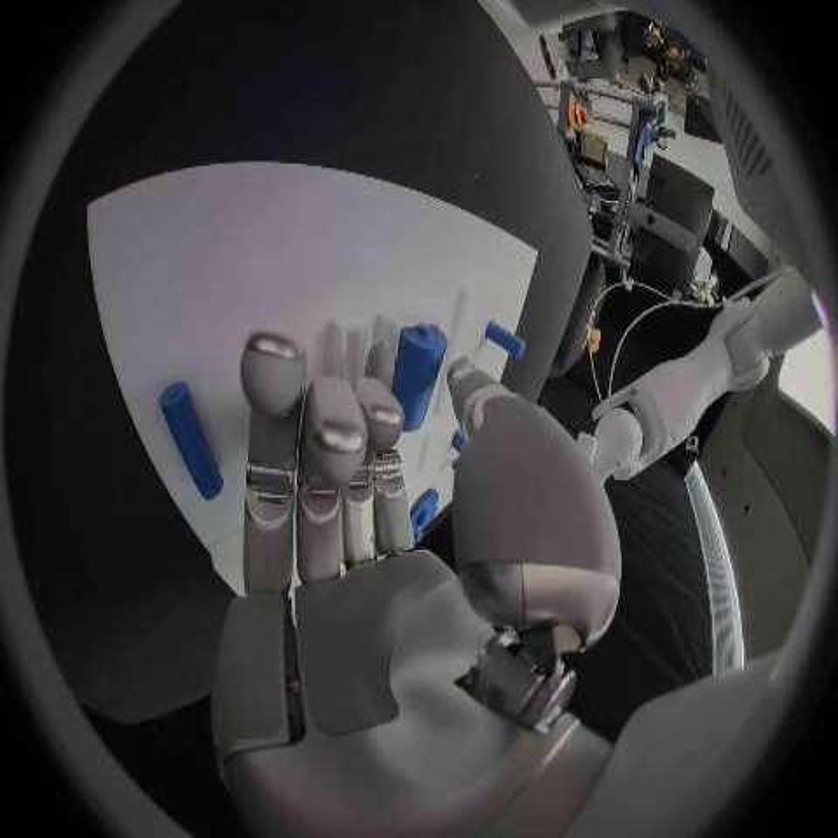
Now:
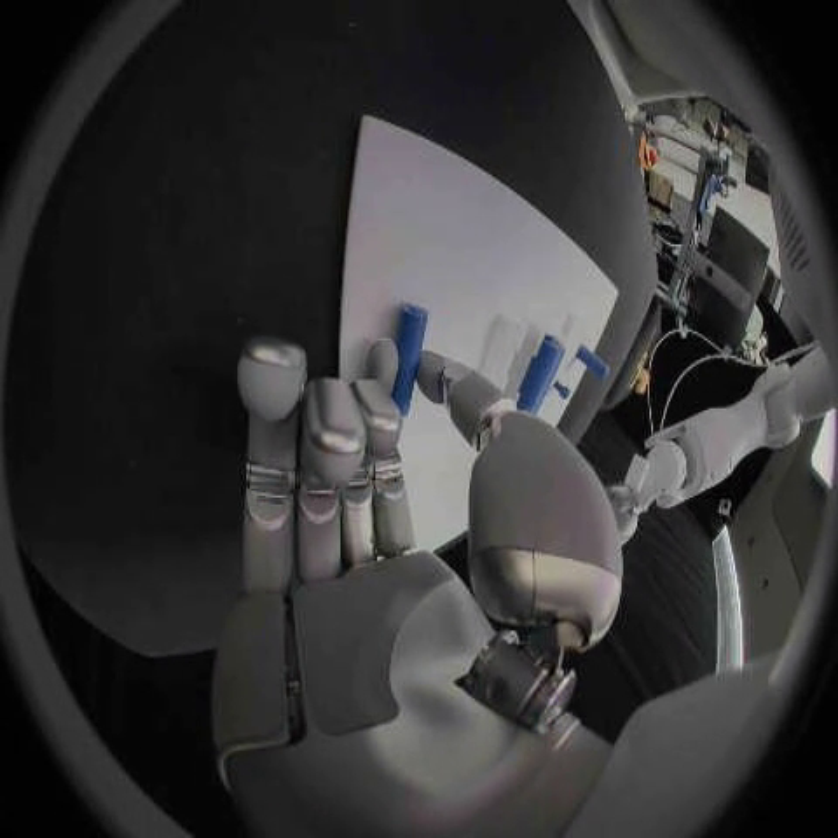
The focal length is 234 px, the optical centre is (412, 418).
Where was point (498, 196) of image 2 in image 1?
[286, 184]
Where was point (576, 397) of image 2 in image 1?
[510, 378]
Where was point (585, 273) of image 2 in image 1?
[479, 239]
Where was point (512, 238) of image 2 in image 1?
[326, 227]
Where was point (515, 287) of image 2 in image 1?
[353, 286]
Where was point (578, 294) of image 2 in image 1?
[473, 267]
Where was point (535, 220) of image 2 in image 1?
[363, 192]
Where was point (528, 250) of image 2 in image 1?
[361, 233]
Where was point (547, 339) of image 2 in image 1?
[416, 338]
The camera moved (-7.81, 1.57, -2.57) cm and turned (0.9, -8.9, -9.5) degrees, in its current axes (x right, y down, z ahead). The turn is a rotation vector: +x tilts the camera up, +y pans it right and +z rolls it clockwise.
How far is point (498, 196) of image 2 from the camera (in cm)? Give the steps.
Match in image 1: (286, 184)
Lens distortion: too large to triangulate
Depth by eye ≈ 10.6 cm
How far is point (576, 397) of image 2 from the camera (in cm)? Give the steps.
Match in image 1: (510, 378)
Lens distortion: too large to triangulate
Depth by eye ≈ 37.7 cm
